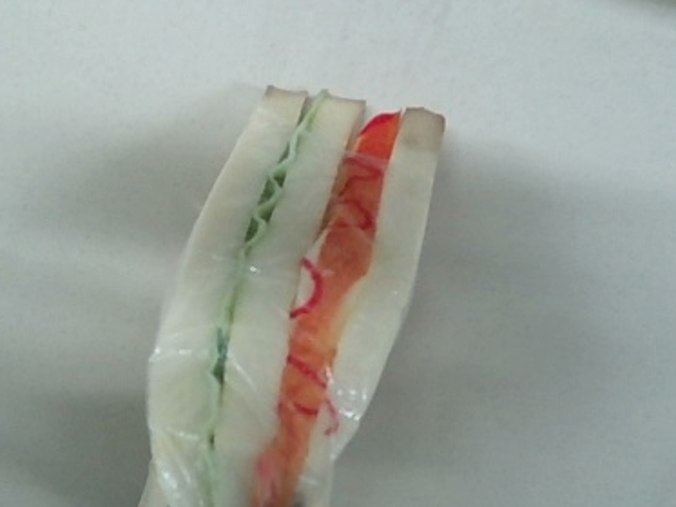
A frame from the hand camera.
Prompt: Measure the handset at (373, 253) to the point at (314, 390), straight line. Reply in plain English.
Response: I'd need a view that shows the handset, and this one doesn't.

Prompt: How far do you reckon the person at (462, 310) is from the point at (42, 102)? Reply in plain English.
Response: I can't see the person here.

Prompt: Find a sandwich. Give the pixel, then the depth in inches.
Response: (285, 337), 5.4 inches

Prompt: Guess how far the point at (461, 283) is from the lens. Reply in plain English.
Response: The camera depth at the point at (461, 283) is 8.5 inches.

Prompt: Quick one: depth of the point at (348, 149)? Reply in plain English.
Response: The point at (348, 149) appears at a camera distance of 7.0 inches.

